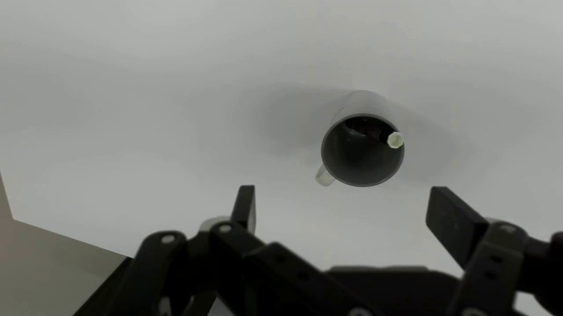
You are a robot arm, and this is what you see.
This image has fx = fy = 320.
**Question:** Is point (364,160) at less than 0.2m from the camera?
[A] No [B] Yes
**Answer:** [A]

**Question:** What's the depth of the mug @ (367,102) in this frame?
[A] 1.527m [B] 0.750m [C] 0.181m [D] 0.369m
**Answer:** [D]

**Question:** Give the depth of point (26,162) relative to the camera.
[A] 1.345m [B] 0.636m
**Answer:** [B]

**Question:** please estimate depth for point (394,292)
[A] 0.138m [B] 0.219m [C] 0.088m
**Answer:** [C]

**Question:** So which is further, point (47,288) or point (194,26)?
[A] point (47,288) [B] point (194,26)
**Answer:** [A]

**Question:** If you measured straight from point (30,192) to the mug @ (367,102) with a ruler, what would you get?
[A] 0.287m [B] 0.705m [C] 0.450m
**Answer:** [B]

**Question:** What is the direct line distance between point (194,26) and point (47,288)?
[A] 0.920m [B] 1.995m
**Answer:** [A]

